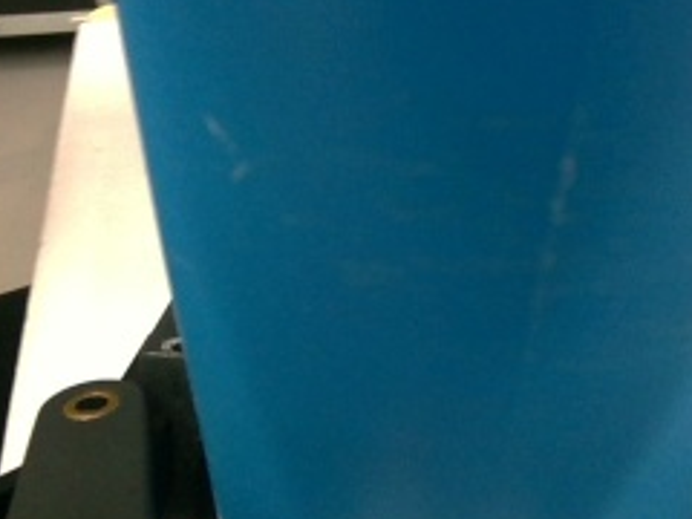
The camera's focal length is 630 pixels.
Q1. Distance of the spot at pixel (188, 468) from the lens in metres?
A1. About 0.08 meters.

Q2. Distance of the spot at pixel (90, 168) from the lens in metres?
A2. About 0.33 meters.

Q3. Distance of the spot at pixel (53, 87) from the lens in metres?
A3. About 1.77 meters.

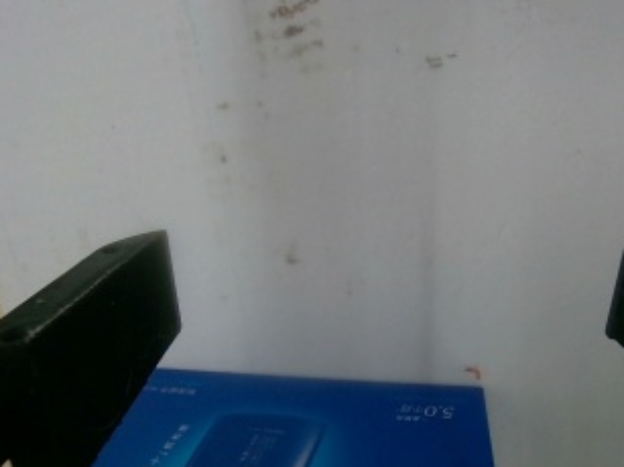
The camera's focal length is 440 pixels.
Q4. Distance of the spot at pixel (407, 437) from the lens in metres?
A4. About 0.24 meters.

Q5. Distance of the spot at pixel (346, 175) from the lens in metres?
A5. About 0.26 meters.

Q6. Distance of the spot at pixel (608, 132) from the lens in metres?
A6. About 0.22 meters.

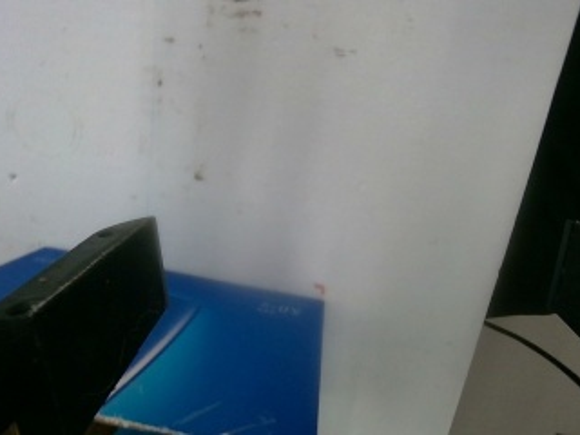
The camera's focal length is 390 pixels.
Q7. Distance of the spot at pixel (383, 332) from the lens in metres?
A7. About 0.34 meters.

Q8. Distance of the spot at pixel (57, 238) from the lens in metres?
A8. About 0.35 meters.

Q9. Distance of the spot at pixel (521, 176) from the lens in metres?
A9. About 0.30 meters.

